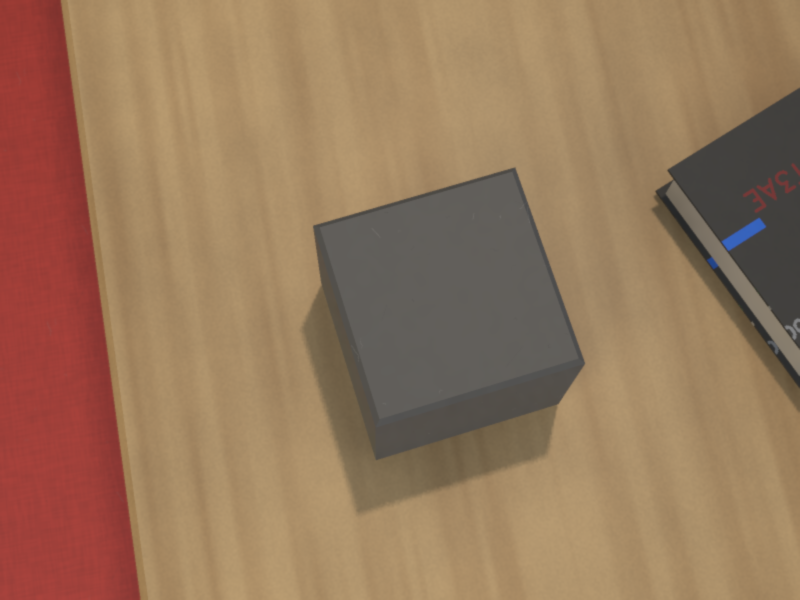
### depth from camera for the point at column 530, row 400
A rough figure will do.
30 cm

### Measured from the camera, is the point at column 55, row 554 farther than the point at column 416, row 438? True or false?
True

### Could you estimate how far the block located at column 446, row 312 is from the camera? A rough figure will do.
28 cm

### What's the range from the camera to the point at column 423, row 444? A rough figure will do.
31 cm

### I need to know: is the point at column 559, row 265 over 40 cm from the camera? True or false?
False

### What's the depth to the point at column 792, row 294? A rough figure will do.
31 cm

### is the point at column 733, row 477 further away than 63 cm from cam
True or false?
False

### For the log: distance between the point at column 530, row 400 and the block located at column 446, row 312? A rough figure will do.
4 cm

